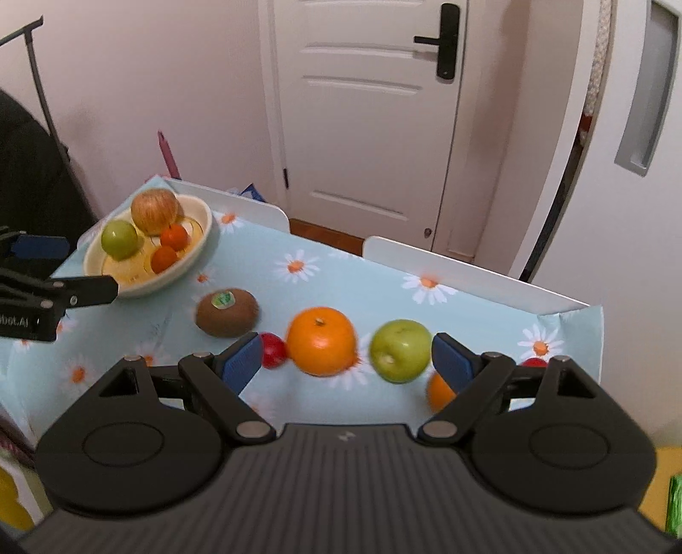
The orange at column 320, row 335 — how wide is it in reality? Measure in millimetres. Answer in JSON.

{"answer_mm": 58}

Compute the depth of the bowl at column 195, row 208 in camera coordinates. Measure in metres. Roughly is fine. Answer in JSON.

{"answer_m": 0.42}

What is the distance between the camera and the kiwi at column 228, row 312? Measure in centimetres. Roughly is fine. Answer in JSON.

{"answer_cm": 28}

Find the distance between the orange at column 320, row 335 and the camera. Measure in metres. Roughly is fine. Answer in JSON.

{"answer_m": 0.25}

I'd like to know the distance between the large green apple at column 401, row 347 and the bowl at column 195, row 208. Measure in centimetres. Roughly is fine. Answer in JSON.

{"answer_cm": 35}

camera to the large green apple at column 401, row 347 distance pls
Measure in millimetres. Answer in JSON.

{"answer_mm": 244}

